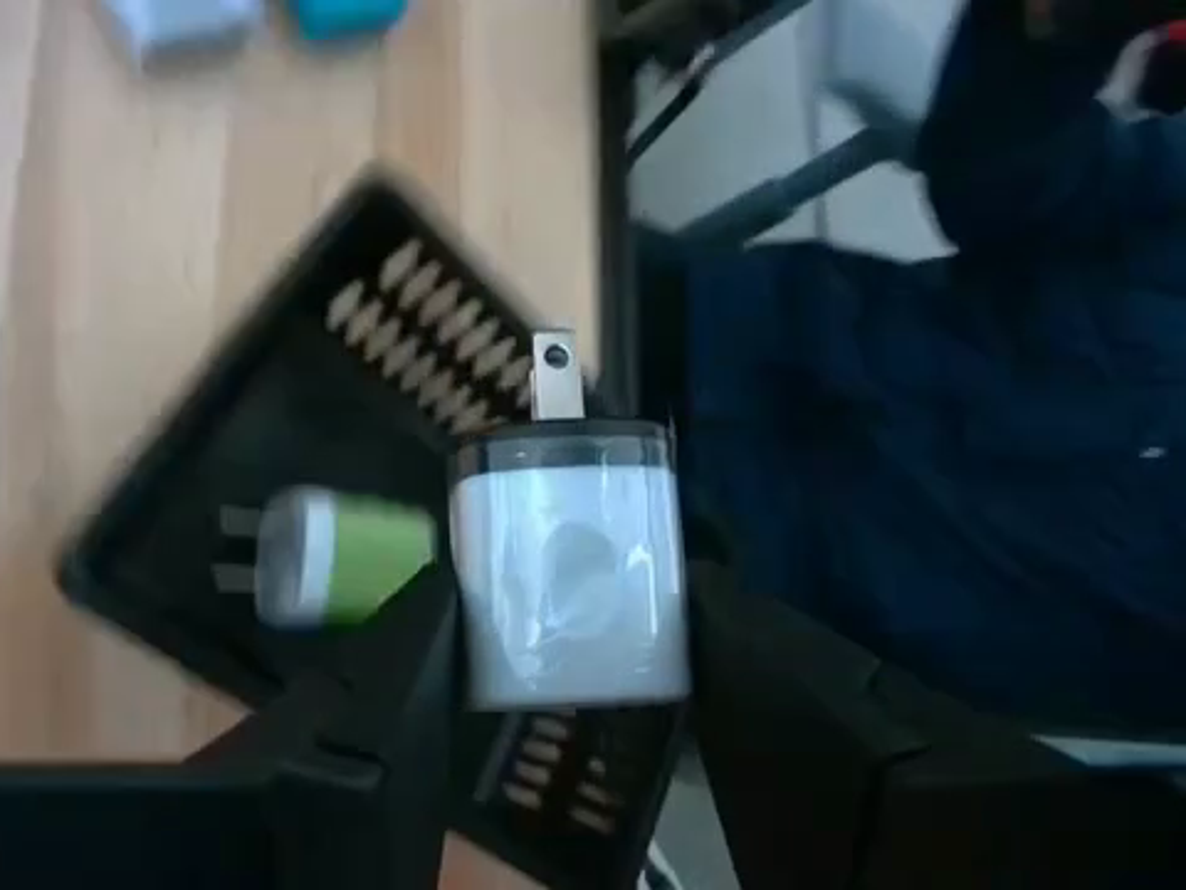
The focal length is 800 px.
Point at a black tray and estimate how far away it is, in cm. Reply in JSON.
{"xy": [213, 530], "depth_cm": 19.5}
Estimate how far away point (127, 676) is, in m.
0.182
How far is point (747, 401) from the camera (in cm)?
62.5
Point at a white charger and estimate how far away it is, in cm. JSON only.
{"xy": [569, 567], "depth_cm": 9.3}
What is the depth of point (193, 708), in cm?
19.0
